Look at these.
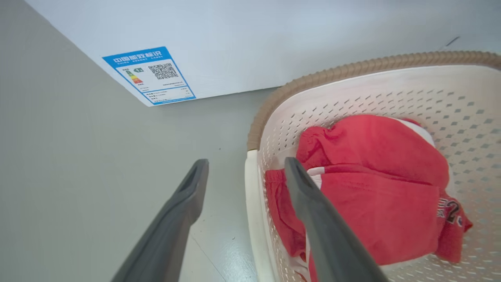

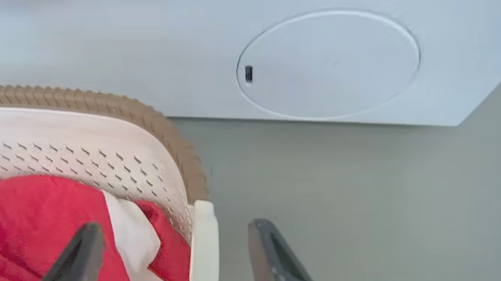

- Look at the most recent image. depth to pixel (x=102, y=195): 207 millimeters.
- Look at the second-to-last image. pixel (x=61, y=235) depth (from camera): 267 millimeters.
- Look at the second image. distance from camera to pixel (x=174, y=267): 205 millimeters.
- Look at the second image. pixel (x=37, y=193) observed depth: 205 millimeters.
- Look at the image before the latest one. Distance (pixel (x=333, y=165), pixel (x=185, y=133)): 213 millimeters.
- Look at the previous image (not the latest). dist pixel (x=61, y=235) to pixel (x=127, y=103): 224 millimeters.
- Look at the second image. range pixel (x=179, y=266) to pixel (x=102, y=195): 63 millimeters.
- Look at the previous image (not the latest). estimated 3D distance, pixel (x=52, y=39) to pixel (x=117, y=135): 299 millimeters.
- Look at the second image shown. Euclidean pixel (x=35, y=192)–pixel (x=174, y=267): 100 millimeters.
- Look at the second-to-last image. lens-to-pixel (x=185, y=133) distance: 296 millimeters.
